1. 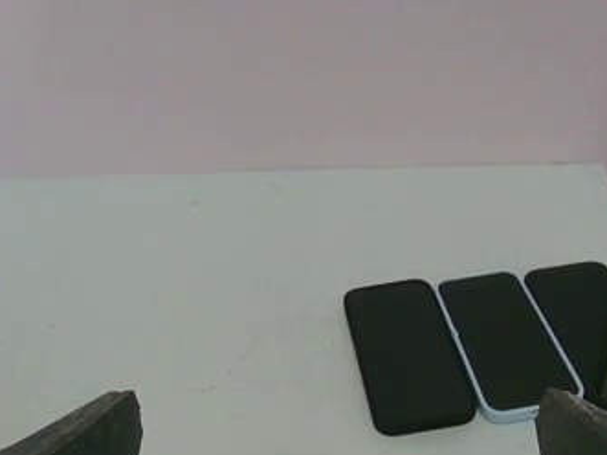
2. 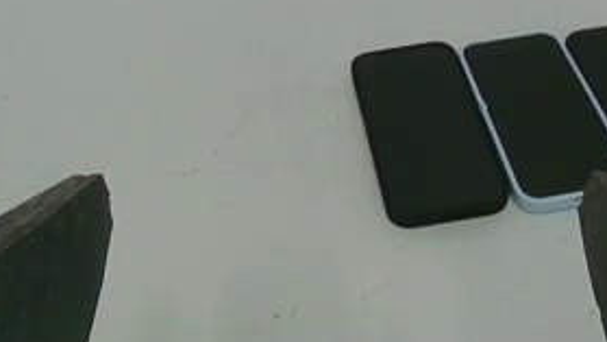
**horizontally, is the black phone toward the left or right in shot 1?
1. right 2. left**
1. right

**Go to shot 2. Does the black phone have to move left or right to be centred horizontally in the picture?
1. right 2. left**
2. left

